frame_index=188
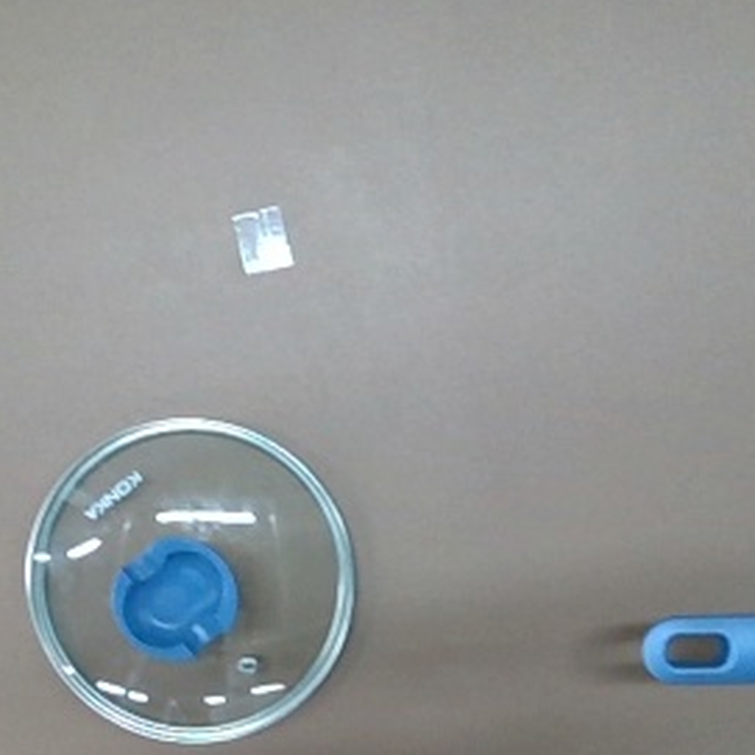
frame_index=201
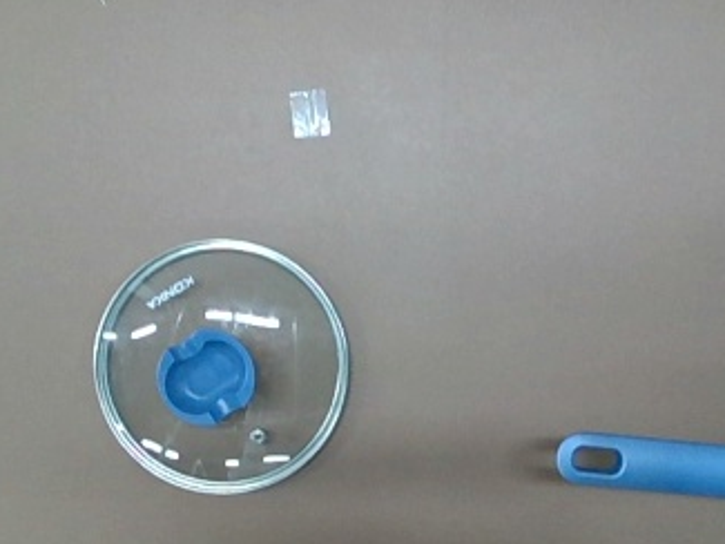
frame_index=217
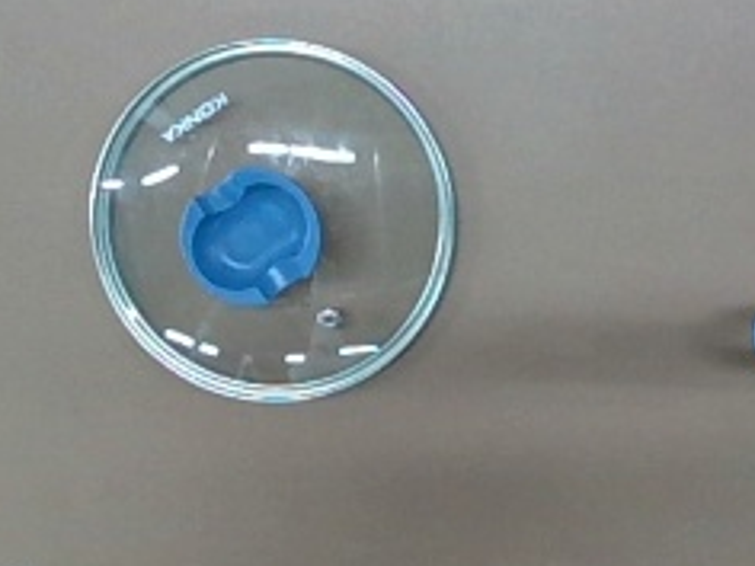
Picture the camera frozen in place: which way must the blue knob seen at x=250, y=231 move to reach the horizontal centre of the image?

right

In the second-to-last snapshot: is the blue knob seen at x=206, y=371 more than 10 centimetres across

nope

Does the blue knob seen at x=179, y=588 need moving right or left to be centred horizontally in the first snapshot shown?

right

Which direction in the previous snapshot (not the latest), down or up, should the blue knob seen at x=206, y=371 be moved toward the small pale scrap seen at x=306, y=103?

up

